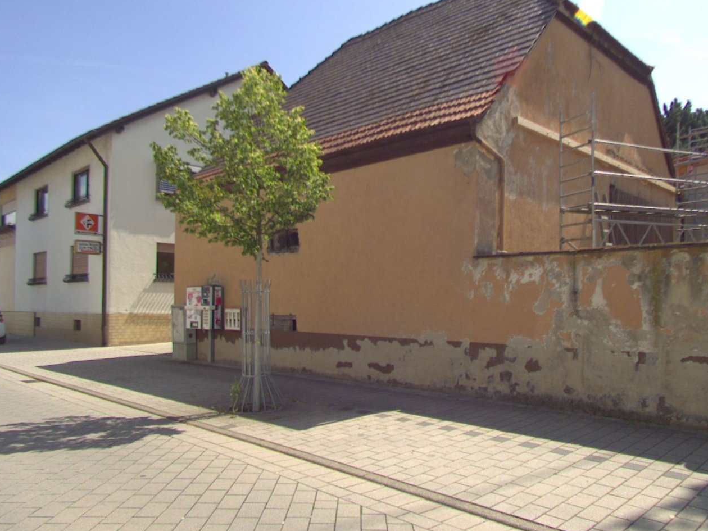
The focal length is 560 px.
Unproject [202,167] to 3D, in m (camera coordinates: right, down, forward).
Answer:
(-5.59, -3.53, 21.26)

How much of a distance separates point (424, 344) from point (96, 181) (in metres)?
15.3

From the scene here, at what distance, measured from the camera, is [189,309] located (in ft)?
45.6

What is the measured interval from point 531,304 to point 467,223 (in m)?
1.64

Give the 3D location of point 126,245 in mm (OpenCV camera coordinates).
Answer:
(-7623, -630, 19323)

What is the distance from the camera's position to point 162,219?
20.2 metres

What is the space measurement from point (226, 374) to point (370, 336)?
3413 mm

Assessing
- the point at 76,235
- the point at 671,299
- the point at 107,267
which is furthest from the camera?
the point at 76,235

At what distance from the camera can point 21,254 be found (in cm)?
2660

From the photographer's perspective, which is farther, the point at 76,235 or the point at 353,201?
the point at 76,235

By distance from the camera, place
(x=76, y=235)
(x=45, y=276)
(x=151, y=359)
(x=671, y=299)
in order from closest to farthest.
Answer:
(x=671, y=299)
(x=151, y=359)
(x=76, y=235)
(x=45, y=276)

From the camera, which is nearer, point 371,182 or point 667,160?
point 371,182

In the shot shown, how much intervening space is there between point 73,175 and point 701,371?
72.6 feet

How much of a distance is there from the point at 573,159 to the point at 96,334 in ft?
54.2

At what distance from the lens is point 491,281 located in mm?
8298

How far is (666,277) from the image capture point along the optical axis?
653 centimetres

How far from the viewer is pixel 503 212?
8.95m

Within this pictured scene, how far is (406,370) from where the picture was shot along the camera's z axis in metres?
9.43

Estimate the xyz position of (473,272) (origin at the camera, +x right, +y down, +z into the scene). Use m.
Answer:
(1.84, 0.10, 8.53)

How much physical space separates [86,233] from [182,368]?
8.63m

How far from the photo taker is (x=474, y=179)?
28.4 feet

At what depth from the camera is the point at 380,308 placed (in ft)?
32.5

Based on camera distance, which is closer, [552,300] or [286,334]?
[552,300]
